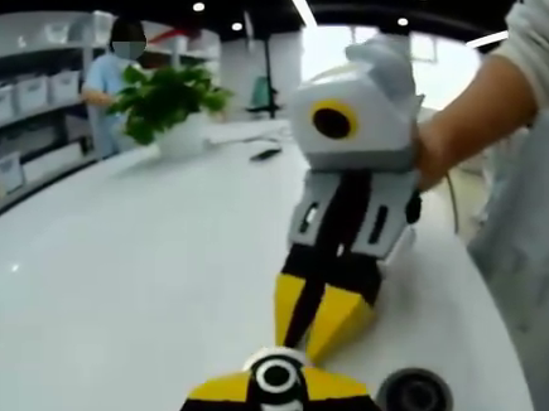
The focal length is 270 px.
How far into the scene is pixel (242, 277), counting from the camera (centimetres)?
21.4 centimetres.
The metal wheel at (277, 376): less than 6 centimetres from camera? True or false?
False.
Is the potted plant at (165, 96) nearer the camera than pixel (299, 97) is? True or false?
False.
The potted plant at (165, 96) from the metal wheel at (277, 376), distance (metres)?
0.694 metres.
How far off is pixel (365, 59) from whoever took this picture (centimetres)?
13.9 centimetres.
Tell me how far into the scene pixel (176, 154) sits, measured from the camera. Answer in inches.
28.9 inches.
